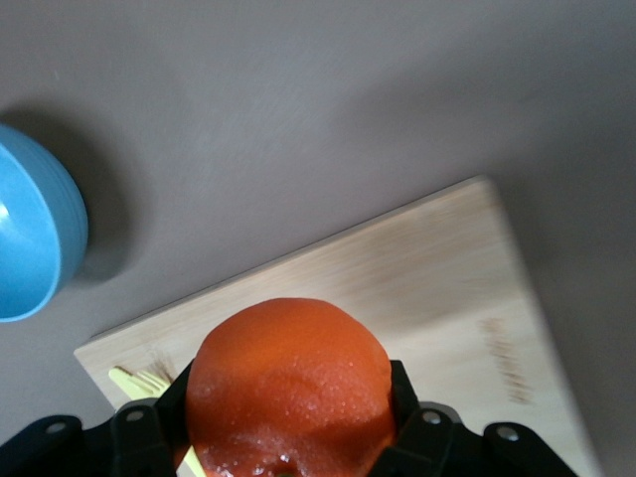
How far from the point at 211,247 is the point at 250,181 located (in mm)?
57

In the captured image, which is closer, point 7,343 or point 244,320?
point 244,320

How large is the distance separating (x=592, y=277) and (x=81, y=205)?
0.323 m

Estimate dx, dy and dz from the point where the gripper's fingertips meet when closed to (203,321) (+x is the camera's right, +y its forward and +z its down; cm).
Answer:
(-7.4, 11.2, -0.6)

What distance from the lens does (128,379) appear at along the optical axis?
0.982 ft

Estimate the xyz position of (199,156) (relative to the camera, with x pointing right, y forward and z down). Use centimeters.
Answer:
(-7.9, 24.8, -5.6)

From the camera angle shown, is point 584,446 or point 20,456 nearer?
point 20,456

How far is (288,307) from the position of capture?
140 mm

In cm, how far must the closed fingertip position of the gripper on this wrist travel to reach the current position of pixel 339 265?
9.6

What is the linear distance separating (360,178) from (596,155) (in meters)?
0.130

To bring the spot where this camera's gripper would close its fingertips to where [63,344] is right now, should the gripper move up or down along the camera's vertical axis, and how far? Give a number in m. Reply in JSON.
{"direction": "down", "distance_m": 0.024}

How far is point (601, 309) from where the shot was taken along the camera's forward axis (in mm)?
237

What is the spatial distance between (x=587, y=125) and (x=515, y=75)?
0.158 ft

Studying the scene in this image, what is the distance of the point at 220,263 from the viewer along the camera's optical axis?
27.1 centimetres

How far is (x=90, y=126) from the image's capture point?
25.4 cm

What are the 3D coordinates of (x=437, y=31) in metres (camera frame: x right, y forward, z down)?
(0.062, 0.203, -0.112)

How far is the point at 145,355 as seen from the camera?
29.4 cm

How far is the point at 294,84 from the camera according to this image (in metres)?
0.224

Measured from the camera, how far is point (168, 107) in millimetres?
241

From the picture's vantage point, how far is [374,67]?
0.214m

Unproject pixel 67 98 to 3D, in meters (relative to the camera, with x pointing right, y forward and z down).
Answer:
(-0.167, 0.251, -0.095)

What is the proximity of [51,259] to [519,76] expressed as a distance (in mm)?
321

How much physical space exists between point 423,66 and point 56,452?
224 millimetres

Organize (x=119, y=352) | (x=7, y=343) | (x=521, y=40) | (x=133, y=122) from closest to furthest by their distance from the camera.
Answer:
(x=521, y=40) < (x=133, y=122) < (x=119, y=352) < (x=7, y=343)

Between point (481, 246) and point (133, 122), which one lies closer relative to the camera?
point (481, 246)

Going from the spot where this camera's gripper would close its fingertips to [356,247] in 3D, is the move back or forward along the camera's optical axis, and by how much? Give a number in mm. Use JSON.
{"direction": "forward", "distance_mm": 75}

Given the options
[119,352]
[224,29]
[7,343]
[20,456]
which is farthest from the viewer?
[7,343]
